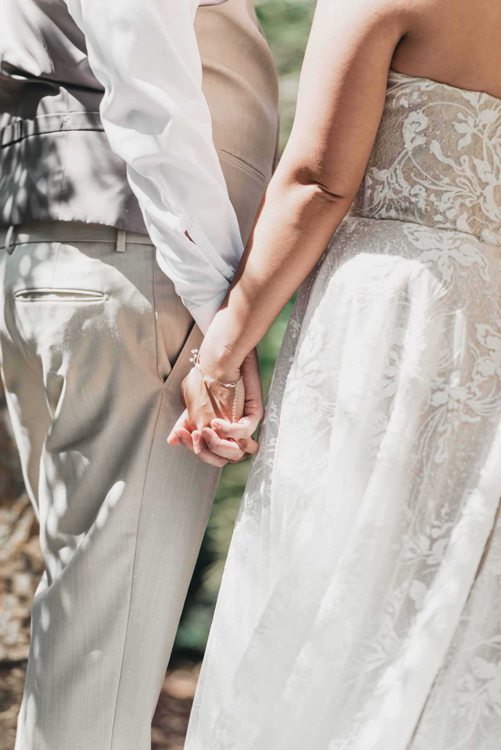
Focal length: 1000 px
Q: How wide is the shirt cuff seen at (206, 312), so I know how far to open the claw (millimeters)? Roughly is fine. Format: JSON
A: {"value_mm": 60}
